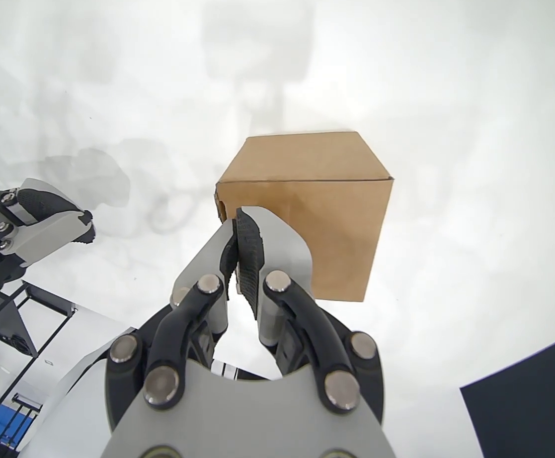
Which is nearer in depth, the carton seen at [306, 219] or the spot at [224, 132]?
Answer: The carton seen at [306, 219]
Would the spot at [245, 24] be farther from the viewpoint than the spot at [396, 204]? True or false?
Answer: False
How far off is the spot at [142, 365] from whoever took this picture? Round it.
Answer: 6 centimeters
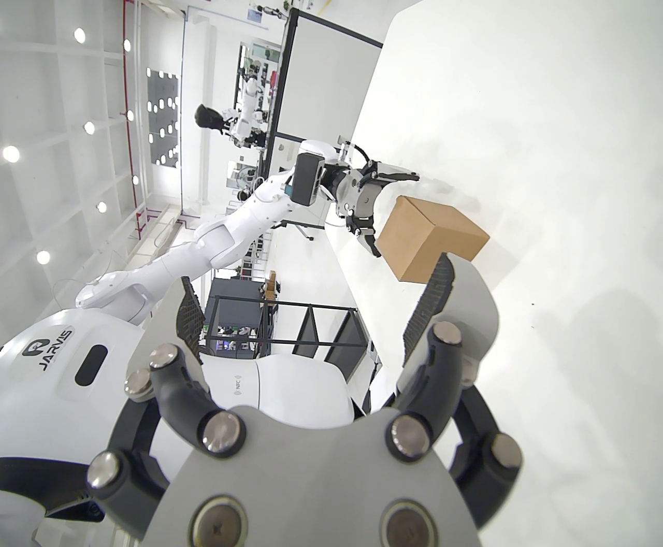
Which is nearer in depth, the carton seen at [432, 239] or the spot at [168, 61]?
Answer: The carton seen at [432, 239]
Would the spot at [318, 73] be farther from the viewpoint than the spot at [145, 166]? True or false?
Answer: False
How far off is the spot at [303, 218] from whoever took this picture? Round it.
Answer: 115 centimeters
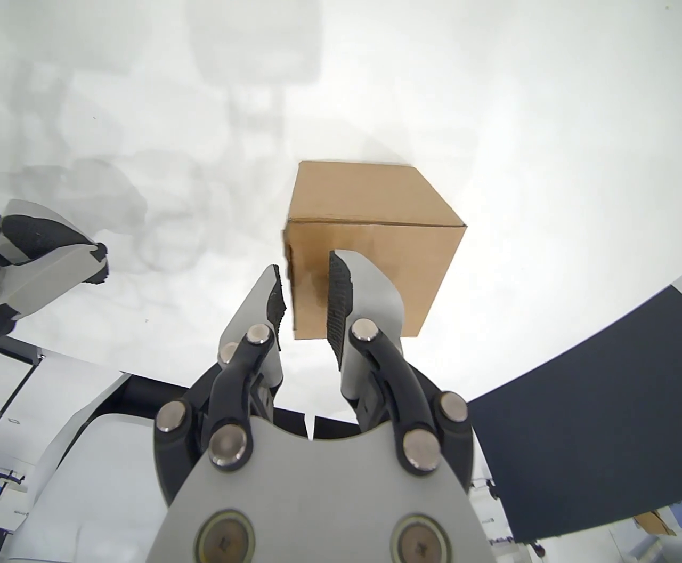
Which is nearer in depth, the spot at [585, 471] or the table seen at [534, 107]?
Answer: The table seen at [534, 107]
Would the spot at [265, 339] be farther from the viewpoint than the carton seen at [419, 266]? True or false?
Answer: False
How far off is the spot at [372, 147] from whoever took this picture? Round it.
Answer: 17 centimeters
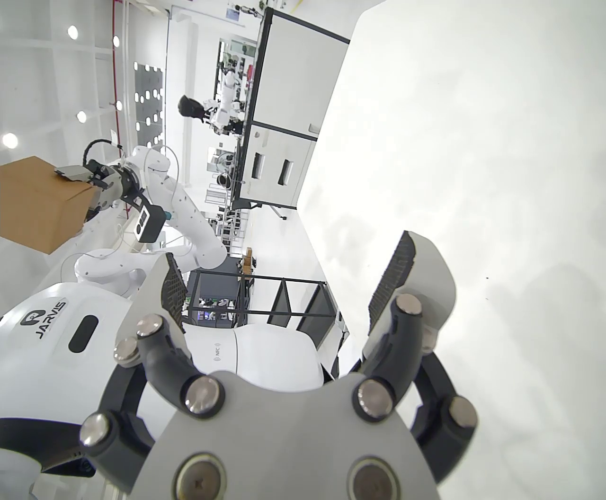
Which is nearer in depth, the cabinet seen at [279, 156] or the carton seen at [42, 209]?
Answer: The carton
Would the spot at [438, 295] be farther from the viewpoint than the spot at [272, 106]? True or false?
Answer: False
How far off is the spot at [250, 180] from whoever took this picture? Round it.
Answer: 105 centimeters
